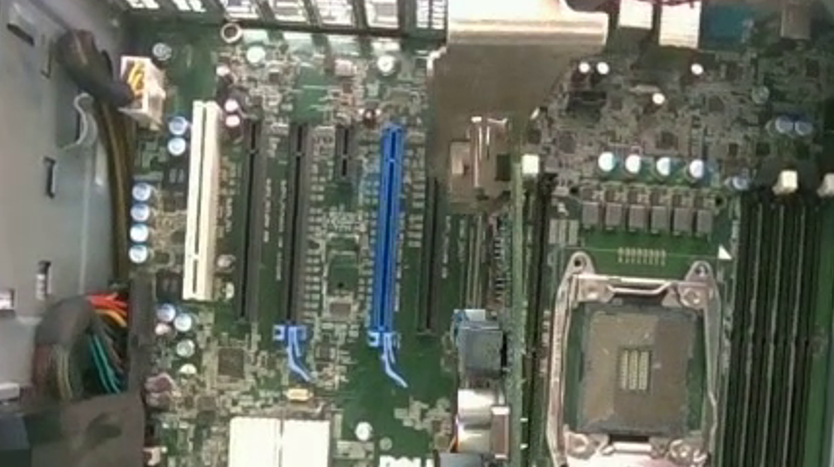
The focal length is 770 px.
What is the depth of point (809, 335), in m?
0.349
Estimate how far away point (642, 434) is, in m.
0.349
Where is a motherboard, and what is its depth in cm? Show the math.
Location: (320, 283)
Endpoints: (156, 331), (825, 342)
Apparent size = sqrt((825 - 156)^2 + (342 - 331)^2) = 669 px
Actual size ≈ 30.3 cm
Depth = focal length * actual size / apparent size = 770 * 30.3 / 669 = 34.9 cm
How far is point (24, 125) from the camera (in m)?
0.264
